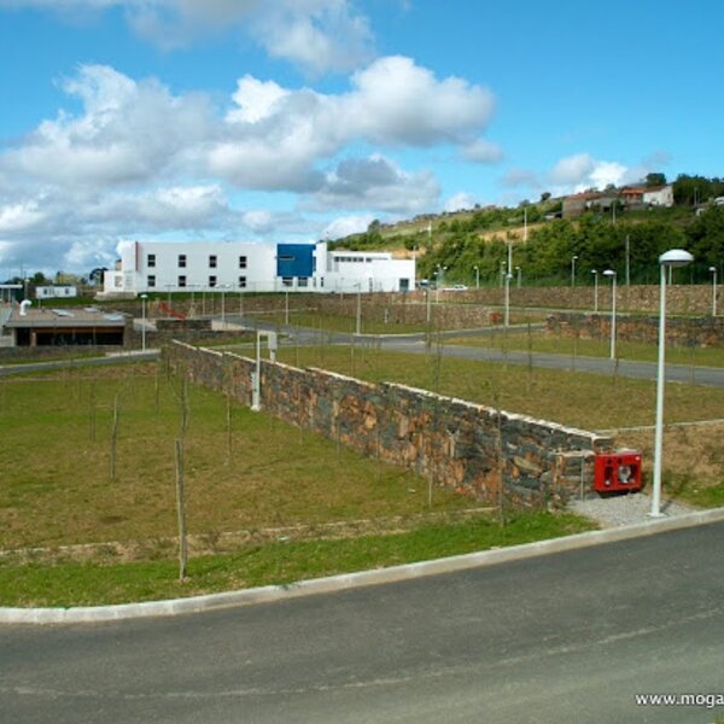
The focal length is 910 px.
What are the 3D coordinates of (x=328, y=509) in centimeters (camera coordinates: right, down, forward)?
(-53, 237, 1466)

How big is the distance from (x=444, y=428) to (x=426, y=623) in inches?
348

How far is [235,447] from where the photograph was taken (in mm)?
21484

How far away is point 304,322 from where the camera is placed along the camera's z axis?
7512cm

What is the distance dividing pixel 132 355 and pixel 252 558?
136 feet

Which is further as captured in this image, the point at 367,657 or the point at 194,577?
the point at 194,577

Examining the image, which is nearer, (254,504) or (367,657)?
(367,657)

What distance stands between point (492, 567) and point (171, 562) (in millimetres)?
3661

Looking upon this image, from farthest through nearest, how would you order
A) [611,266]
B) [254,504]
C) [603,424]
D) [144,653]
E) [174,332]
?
1. [611,266]
2. [174,332]
3. [603,424]
4. [254,504]
5. [144,653]

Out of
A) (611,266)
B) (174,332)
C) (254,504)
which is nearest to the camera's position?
(254,504)

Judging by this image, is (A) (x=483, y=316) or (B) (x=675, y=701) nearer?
(B) (x=675, y=701)

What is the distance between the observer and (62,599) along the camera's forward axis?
29.0ft

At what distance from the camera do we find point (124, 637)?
7.75 meters

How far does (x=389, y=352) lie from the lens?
4075 centimetres

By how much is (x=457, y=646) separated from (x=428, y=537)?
367 centimetres

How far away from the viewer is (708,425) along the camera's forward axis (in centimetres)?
1625

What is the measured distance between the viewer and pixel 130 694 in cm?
645

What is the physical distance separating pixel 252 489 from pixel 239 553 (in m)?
5.67

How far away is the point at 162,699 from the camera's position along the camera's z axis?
20.9 feet

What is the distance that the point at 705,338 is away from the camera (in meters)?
38.0

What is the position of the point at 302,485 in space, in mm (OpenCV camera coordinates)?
(-1096, 2271, 16750)

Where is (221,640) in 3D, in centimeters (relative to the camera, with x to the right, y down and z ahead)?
(-116, 230, 754)

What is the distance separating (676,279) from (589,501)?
5332 centimetres
